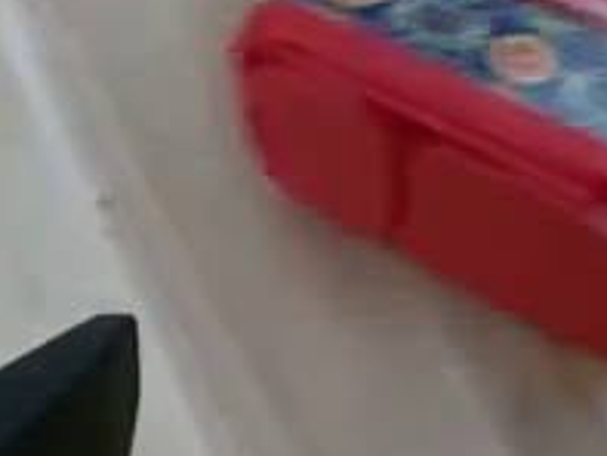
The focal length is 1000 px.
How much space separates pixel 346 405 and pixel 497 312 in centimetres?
2.7

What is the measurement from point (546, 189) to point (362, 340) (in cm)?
4.9

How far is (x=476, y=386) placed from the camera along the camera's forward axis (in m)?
0.15

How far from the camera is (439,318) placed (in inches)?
5.97

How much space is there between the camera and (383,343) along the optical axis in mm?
151

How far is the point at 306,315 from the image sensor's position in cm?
15.4

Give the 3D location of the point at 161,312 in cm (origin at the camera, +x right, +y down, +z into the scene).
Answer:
(-2.2, 1.3, 15.6)

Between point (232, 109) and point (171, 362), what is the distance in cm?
4.4

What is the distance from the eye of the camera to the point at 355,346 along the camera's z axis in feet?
0.50

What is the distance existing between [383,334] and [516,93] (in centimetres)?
5.1

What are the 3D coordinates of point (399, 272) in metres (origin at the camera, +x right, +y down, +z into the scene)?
(0.015, 0.007, 0.155)

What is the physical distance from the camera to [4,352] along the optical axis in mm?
156

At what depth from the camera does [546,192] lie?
11.2cm

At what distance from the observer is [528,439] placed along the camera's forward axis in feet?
0.47

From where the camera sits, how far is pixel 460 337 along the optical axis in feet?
0.49

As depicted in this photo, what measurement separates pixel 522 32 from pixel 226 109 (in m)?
0.07

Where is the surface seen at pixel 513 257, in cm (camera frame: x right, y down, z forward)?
(2.8, 0.4, 12.9)
